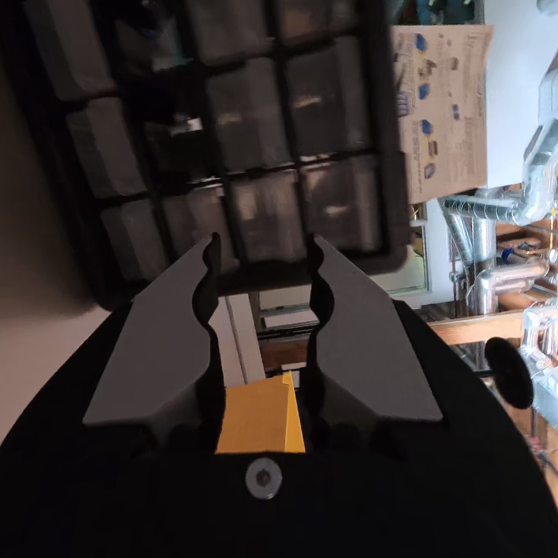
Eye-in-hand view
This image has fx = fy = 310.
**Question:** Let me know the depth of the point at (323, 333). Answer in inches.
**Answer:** 3.3

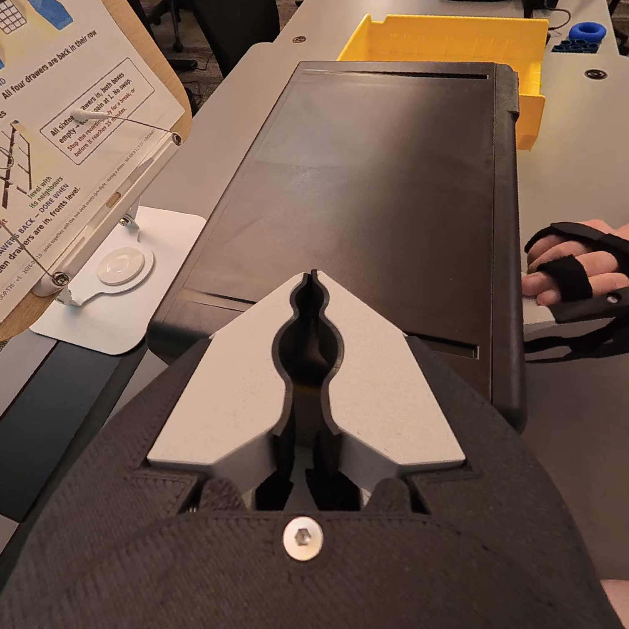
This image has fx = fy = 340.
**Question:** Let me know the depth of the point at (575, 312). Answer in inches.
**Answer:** 9.0

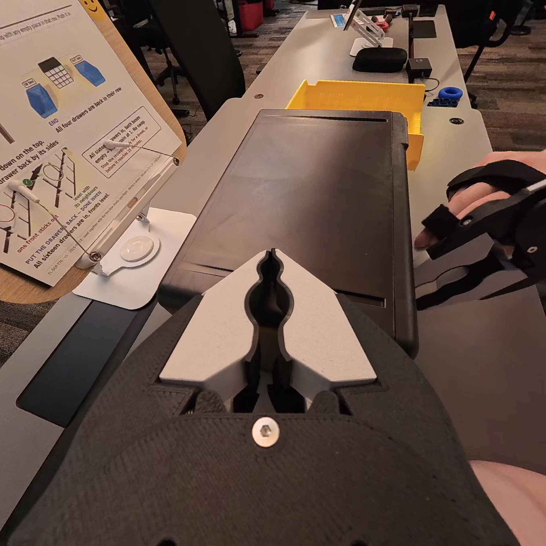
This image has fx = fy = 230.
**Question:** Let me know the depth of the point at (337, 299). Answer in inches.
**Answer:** 3.7

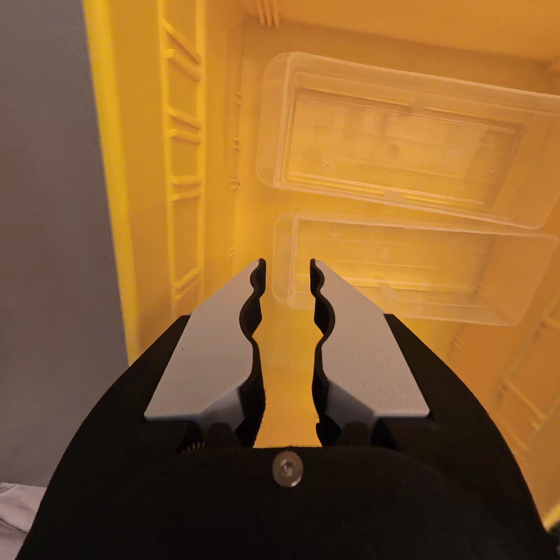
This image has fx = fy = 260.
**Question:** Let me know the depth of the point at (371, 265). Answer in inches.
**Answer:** 7.4

